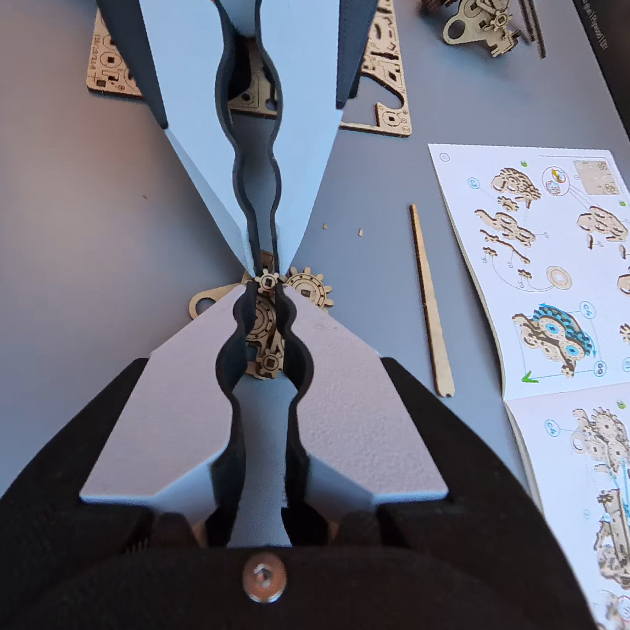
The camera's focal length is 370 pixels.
What's nearer the camera in this picture, the spot at pixel (254, 180) or the spot at pixel (572, 222)?
the spot at pixel (254, 180)
Okay, the spot at pixel (107, 234) versus the spot at pixel (606, 427): which one's closer to the camera?
the spot at pixel (107, 234)
What distance is there between the spot at pixel (242, 27) and the spot at pixel (254, 180)? (in cm)
6 centimeters
